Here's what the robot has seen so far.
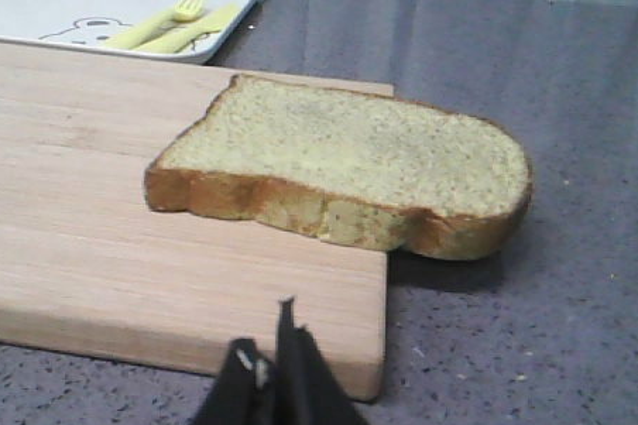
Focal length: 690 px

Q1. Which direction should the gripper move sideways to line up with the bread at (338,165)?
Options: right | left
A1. right

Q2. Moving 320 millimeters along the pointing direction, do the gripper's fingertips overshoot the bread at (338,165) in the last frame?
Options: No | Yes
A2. Yes

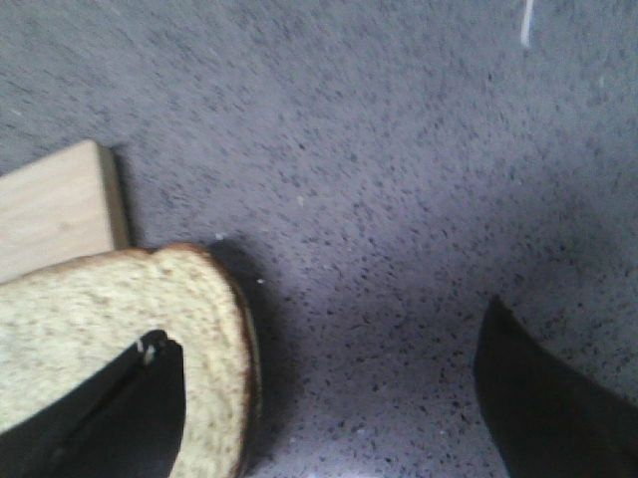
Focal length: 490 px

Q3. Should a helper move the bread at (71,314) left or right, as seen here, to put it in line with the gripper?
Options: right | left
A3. right

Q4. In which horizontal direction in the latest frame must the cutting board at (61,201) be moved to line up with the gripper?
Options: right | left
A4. right

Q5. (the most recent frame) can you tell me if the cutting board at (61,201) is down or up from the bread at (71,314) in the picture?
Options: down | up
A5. up

